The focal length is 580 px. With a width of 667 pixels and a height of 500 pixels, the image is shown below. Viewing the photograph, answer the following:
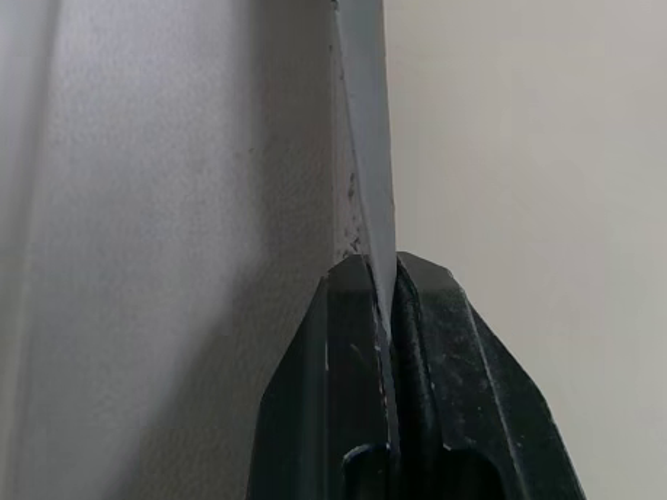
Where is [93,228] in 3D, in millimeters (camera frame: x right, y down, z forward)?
(-41, -4, 96)

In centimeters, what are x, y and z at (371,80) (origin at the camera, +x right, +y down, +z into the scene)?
(0.7, -2.9, 9.8)

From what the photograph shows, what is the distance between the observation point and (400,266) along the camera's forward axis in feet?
0.274

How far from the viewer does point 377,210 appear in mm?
88

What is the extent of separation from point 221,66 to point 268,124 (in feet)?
0.052

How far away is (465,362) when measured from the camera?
0.067 m

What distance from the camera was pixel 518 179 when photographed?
0.111m

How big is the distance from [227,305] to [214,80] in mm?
45

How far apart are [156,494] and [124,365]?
19mm

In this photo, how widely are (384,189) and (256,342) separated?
3.2 cm

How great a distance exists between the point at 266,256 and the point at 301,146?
0.073ft

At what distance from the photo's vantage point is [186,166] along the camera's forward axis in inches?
4.02

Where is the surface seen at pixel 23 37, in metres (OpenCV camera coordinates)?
(-0.062, -0.042, 0.110)

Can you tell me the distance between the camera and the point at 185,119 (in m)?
0.105

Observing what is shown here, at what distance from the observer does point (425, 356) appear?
0.218 feet

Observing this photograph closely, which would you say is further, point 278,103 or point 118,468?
point 278,103

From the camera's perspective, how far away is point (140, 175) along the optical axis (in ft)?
0.332

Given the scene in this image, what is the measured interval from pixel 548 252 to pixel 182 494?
7.5cm

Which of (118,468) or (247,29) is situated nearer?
(118,468)

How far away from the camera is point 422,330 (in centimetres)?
6.9
